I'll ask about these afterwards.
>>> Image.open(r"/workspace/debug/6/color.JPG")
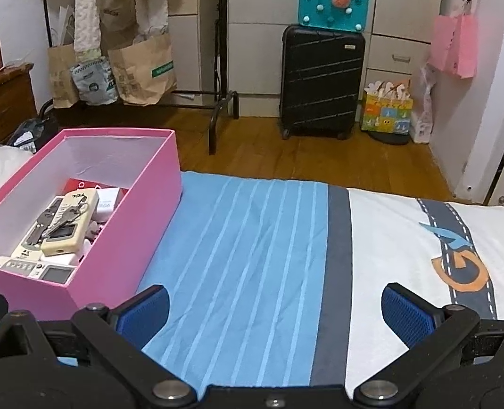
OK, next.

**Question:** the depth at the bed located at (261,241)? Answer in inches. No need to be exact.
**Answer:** 18 in

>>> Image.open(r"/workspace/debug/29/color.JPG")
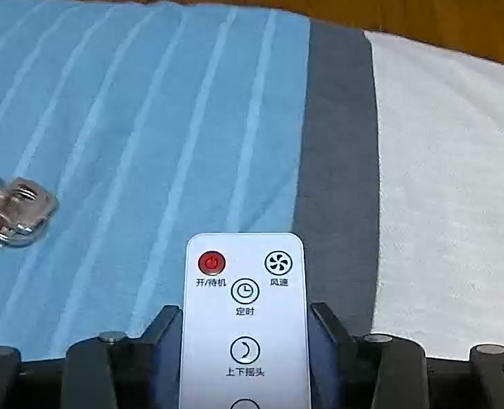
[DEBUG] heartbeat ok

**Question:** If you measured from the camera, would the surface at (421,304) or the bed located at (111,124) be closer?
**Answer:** the surface at (421,304)

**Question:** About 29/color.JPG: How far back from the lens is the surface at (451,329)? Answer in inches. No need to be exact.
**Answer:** 7 in

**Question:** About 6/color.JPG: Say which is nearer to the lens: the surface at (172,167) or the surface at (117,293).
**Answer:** the surface at (117,293)

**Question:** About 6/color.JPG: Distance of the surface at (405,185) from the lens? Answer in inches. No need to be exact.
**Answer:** 54 in

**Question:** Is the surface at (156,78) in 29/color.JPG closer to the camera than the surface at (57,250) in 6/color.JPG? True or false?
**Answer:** true

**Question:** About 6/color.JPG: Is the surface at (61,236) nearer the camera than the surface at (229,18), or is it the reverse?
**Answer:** the surface at (61,236)

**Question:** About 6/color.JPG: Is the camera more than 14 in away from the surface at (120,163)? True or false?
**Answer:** true

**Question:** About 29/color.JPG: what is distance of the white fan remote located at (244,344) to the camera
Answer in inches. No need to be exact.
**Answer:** 5 in

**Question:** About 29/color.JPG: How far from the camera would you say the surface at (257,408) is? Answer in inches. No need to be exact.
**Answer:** 5 in

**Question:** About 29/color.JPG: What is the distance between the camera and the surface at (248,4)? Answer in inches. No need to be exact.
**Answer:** 39 in

